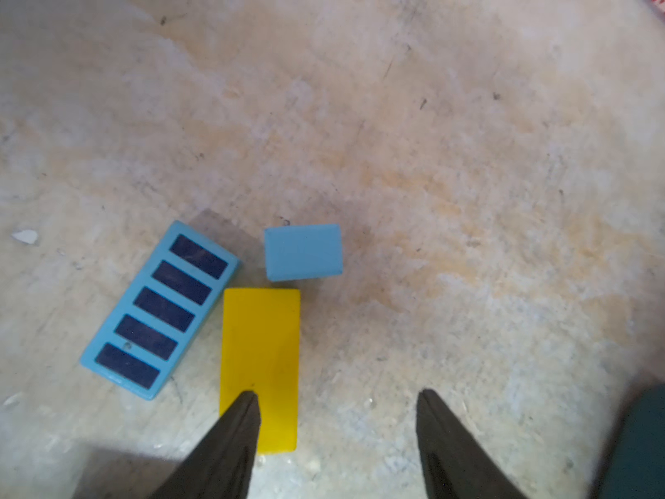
Q: How far from the surface at [555, 150] is the surface at [486, 179]? Give it in cm. Format: JSON
A: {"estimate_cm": 5.4}
Q: Find the depth of the surface at [496, 423]. Give it in cm. Format: JSON
A: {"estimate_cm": 14.9}
Q: Between the surface at [555, 150] and the surface at [341, 48], which is at greater depth? Format: JSON
A: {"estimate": "surface at [555, 150]"}
Q: Quick one: the surface at [489, 376] or the surface at [204, 334], which is farther out from the camera? Format: JSON
A: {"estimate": "surface at [489, 376]"}
